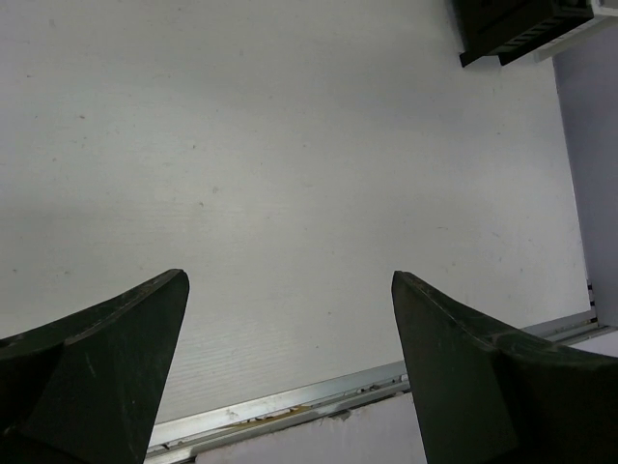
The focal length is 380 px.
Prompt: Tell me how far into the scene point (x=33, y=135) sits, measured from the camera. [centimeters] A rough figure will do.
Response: approximately 30 cm

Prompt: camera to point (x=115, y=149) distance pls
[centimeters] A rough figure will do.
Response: approximately 33 cm

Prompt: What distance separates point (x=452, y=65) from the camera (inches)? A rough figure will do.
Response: approximately 22 in

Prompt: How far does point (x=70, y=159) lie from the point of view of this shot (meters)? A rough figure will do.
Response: approximately 0.31 m

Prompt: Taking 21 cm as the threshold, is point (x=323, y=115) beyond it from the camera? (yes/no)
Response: yes

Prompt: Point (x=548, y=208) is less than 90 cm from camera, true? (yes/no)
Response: yes

